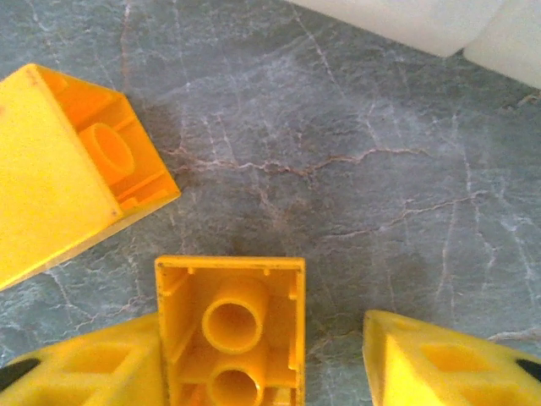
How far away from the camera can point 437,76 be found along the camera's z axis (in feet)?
0.269

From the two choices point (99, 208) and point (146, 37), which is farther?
point (146, 37)

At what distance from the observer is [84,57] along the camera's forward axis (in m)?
0.088

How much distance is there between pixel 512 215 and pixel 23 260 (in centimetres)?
11.3

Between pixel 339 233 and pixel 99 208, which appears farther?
pixel 339 233

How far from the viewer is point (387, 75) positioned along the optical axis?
83 mm

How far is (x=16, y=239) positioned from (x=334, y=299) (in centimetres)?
7.6

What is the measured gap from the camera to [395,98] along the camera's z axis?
0.274ft

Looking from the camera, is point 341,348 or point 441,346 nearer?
point 441,346

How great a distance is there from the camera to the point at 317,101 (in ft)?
0.279

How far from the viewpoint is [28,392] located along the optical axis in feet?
0.180

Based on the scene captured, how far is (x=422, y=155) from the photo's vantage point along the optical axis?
0.279 feet

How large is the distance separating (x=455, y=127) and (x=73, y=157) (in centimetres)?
8.7

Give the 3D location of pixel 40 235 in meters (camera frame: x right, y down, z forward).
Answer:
(-0.045, 0.007, 0.062)

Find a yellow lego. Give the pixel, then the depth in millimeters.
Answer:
[231, 326], 76 millimeters

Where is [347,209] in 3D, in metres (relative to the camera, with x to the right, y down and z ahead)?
(0.020, 0.002, 0.089)

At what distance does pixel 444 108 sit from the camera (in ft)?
0.272
